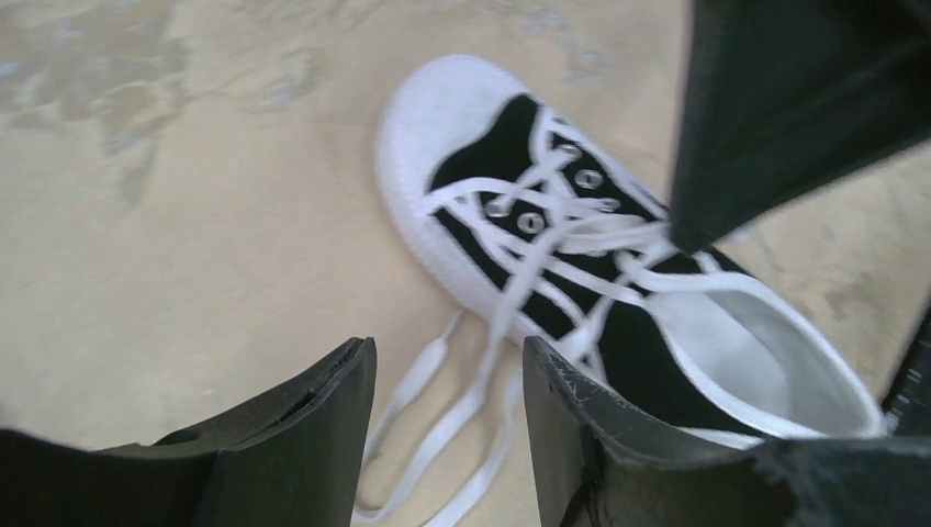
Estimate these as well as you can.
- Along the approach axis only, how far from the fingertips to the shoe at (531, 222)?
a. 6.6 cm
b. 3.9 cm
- a.
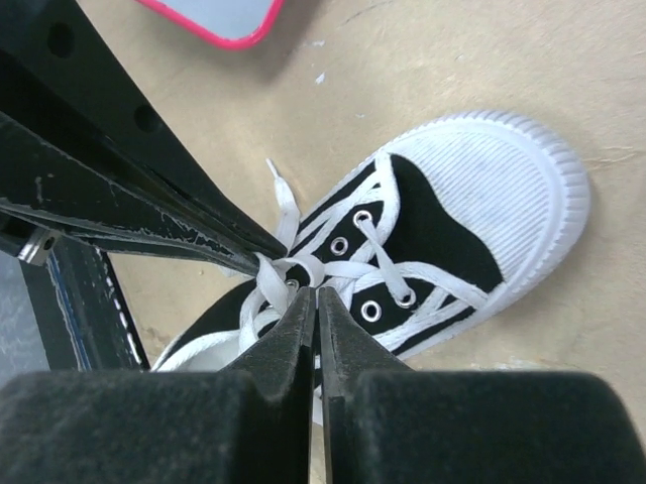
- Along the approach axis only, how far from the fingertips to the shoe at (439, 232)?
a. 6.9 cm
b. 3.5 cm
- b.
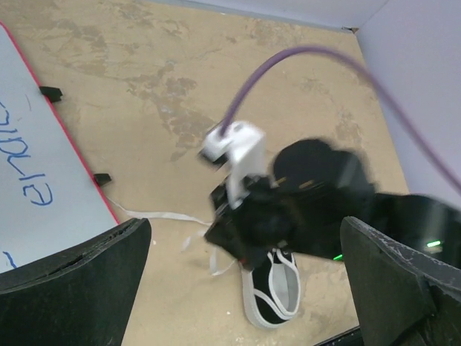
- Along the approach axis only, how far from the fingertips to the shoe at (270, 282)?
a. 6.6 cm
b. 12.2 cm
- b.
